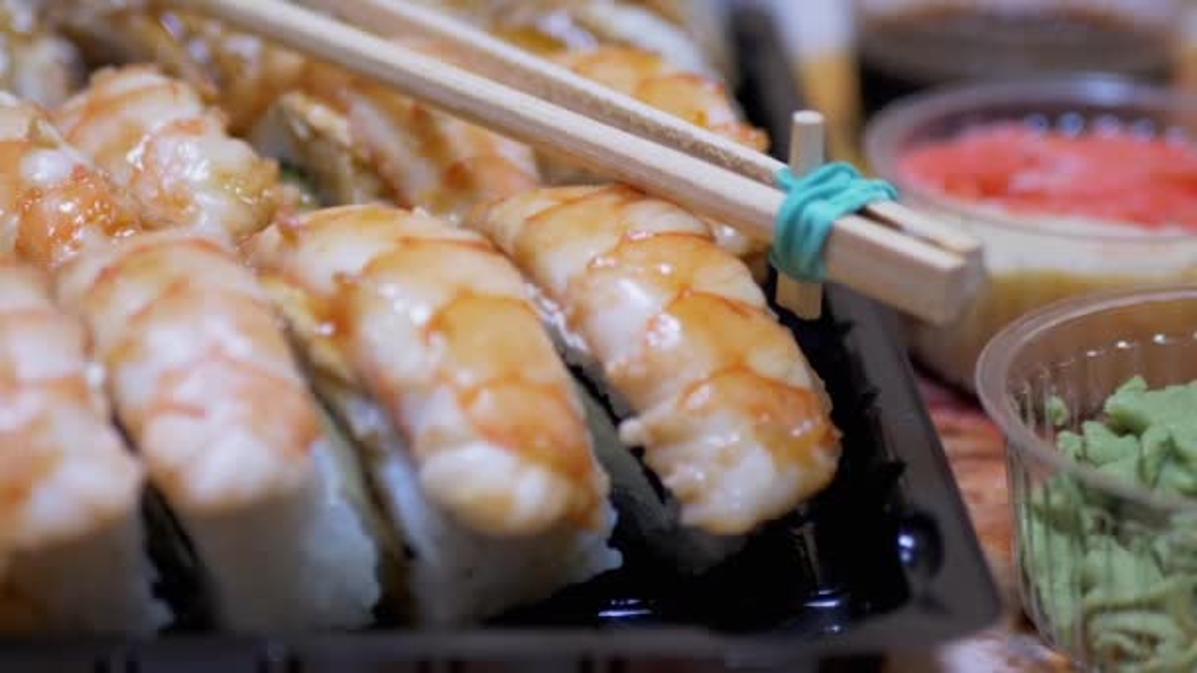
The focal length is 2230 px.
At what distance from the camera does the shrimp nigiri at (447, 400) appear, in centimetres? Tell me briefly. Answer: Maybe 26 centimeters.
